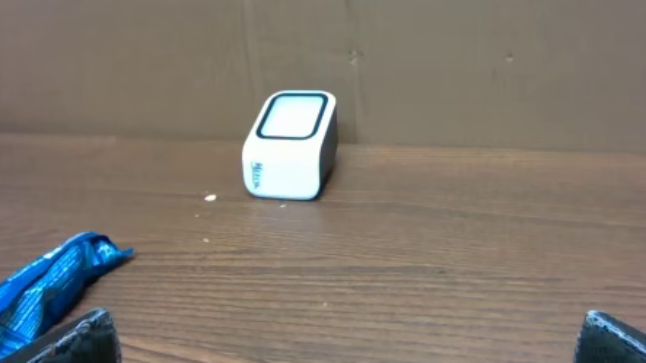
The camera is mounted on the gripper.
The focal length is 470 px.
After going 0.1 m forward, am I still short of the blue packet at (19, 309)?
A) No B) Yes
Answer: B) Yes
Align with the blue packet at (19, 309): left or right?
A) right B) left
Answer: B) left
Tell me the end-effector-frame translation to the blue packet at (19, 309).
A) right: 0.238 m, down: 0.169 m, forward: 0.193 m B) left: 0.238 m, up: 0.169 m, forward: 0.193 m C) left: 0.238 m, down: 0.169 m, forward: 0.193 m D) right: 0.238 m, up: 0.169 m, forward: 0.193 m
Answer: C) left: 0.238 m, down: 0.169 m, forward: 0.193 m
